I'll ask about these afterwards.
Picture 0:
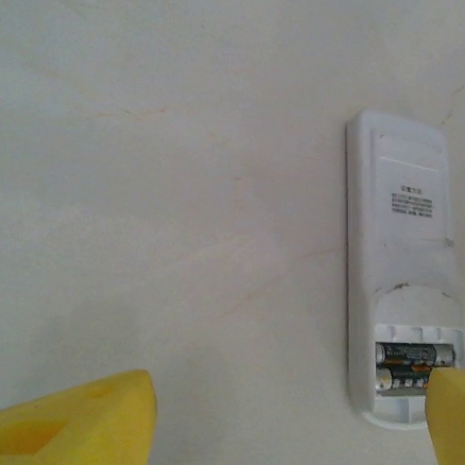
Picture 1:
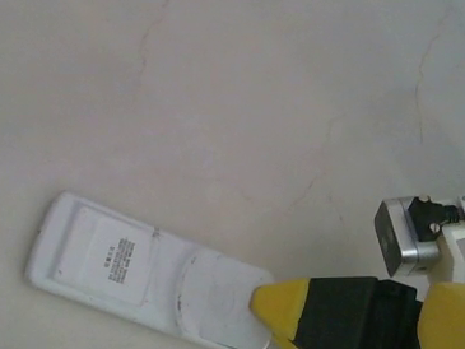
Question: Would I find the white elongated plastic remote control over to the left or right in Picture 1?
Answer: left

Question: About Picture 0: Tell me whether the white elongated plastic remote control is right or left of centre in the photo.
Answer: right

